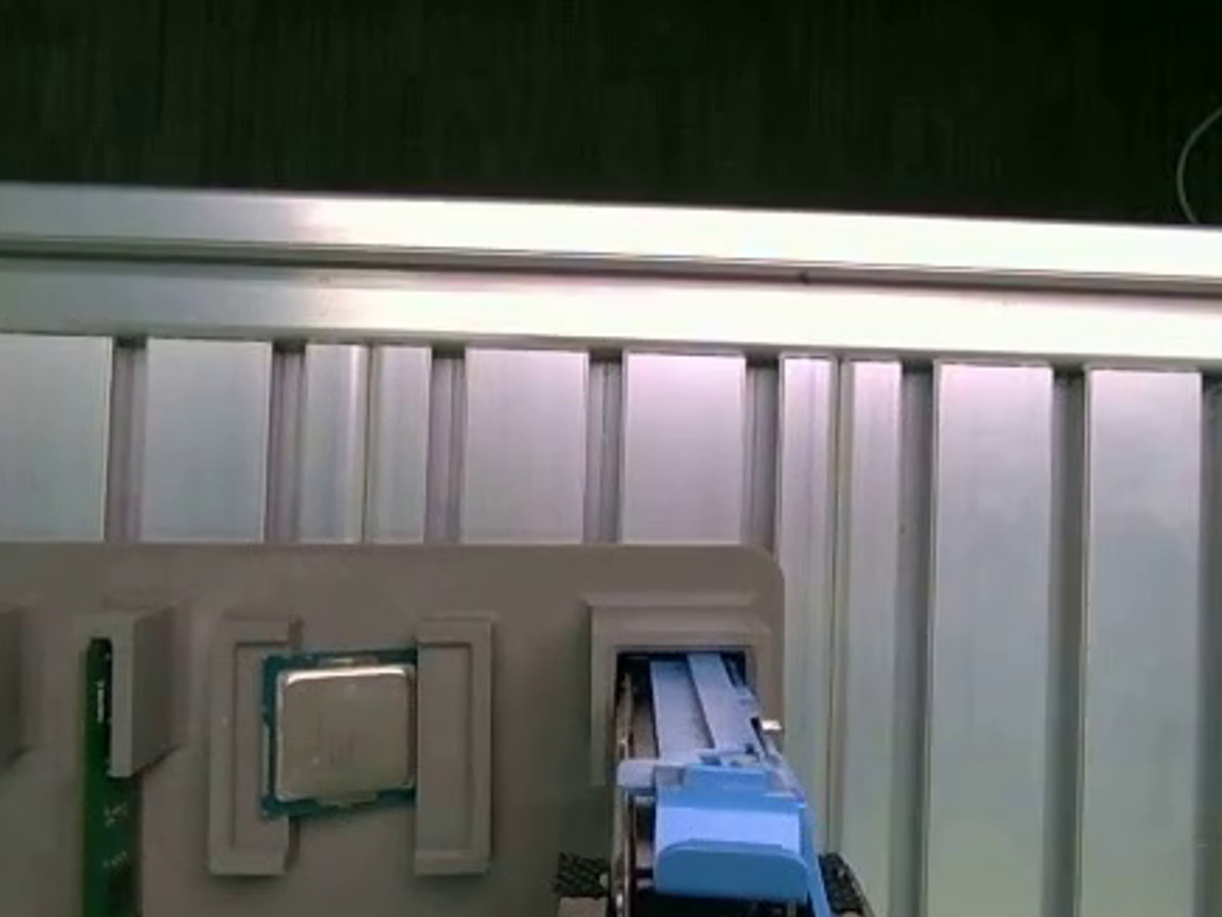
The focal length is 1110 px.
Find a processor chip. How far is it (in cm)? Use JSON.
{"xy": [340, 713], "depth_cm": 26.0}
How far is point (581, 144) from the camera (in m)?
1.084
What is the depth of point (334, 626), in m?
0.267
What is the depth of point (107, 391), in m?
0.276
